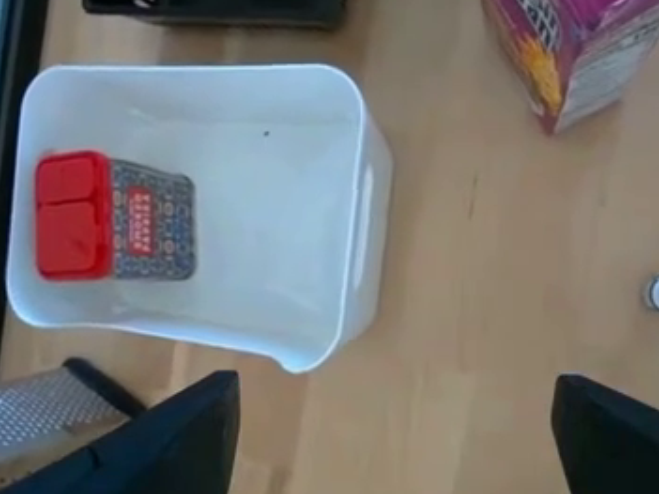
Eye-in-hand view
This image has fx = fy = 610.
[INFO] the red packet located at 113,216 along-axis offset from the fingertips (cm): 21.3
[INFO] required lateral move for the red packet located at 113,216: left
